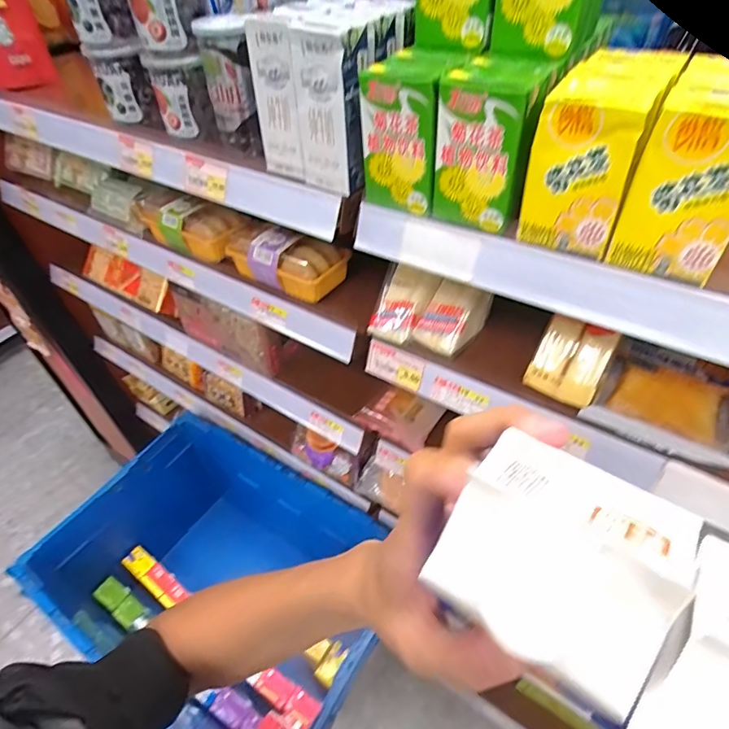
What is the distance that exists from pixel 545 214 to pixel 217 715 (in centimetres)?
94.3

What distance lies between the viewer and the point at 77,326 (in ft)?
4.271

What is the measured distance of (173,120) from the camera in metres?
0.542

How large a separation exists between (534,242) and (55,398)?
247.6 centimetres

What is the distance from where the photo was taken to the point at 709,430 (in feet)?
1.363

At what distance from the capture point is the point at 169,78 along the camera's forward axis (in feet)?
1.686

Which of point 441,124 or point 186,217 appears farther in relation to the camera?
point 186,217

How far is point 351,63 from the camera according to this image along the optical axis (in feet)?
1.225

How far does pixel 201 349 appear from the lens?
86.2 centimetres

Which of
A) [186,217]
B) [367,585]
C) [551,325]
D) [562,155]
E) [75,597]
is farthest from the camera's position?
[75,597]

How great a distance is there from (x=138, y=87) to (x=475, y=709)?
157.6cm

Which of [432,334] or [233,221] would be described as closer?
[432,334]

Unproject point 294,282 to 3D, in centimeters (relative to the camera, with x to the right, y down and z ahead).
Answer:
(-8.8, -10.3, 58.9)

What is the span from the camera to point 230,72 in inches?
17.86

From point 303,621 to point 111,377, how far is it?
1380 millimetres

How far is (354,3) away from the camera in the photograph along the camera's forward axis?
0.426 metres

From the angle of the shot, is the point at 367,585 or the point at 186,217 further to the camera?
the point at 186,217

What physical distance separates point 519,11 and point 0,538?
2.240 m

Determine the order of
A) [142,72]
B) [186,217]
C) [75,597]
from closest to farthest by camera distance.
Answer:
[142,72]
[186,217]
[75,597]

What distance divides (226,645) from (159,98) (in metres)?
0.574

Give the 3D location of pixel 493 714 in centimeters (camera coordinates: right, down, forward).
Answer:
(34.8, 94.6, 126.4)

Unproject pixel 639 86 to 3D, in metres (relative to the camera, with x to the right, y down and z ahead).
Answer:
(0.171, -0.173, 0.291)

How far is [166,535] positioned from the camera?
109.2 centimetres
